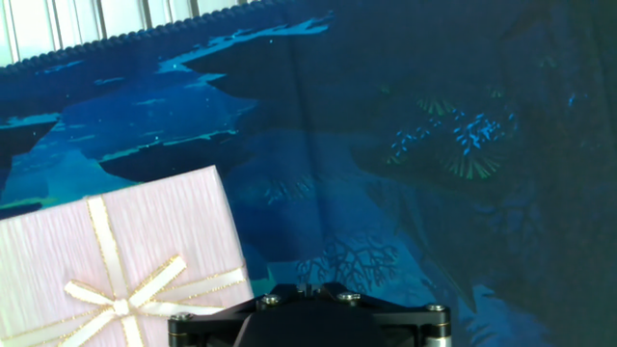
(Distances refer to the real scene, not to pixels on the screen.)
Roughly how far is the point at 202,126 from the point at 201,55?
0.06 m

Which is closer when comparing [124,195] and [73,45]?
[124,195]

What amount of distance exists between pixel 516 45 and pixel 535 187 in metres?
0.10

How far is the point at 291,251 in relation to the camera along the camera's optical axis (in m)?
0.34

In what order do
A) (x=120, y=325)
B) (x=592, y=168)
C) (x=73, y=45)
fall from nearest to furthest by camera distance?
(x=120, y=325) < (x=592, y=168) < (x=73, y=45)

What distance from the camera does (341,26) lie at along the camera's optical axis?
334mm

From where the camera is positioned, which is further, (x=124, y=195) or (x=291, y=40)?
(x=291, y=40)

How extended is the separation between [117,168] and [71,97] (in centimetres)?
7.0

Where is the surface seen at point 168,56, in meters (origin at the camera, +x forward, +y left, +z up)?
(0.349, 0.115, 0.099)

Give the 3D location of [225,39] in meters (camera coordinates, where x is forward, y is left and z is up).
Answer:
(0.344, 0.069, 0.111)

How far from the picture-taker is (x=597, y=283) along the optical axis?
1.033ft

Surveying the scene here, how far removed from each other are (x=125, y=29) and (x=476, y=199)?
30.6 cm

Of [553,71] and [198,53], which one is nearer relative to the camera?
[553,71]

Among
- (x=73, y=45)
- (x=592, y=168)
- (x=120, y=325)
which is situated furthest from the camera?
(x=73, y=45)

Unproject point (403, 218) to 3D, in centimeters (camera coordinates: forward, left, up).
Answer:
(33.0, -6.9, -2.9)

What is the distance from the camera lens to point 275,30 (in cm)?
33.9

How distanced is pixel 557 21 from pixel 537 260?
0.571ft

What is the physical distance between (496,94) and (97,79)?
313 mm

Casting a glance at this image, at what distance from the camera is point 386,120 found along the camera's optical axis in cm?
33.0

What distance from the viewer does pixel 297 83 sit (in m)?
0.34

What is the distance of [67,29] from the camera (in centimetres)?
35.9

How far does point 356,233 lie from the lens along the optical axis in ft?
1.09

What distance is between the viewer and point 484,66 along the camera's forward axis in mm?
322
